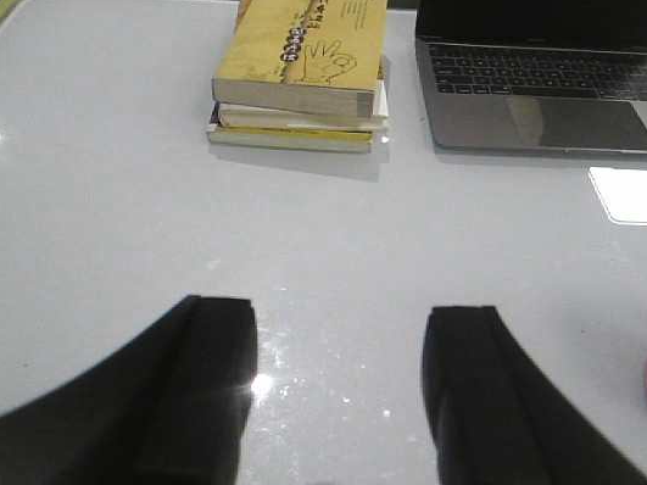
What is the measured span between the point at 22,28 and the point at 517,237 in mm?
594

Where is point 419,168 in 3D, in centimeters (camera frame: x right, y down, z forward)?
(8.9, -6.8, 54.8)

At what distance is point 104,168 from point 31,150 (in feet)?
0.23

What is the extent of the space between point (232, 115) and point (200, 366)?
0.47m

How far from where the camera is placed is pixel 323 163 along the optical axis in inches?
21.55

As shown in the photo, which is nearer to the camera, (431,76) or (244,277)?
(244,277)

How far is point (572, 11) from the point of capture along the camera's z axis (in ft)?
2.23

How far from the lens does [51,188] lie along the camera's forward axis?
0.51 m

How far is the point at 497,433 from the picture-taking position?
0.262 ft

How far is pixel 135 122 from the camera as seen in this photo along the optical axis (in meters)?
0.58

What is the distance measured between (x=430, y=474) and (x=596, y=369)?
142 mm

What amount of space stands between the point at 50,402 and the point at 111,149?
506 millimetres

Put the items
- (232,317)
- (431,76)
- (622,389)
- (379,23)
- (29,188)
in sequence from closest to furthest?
1. (232,317)
2. (622,389)
3. (29,188)
4. (379,23)
5. (431,76)

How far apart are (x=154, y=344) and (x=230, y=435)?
20 millimetres

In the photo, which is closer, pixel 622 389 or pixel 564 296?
pixel 622 389

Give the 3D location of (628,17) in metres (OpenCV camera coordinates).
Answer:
(0.361, -0.267, 0.686)

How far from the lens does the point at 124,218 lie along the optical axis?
48.9 cm

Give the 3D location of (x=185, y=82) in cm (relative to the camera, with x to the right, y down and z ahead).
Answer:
(-14.5, -16.9, 63.1)

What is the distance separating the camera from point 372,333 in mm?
420

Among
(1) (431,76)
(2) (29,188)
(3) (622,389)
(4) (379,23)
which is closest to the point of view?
(3) (622,389)

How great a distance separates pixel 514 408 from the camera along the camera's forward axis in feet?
0.28

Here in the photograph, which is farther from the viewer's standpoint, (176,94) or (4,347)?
(176,94)

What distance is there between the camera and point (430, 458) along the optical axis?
0.36 meters
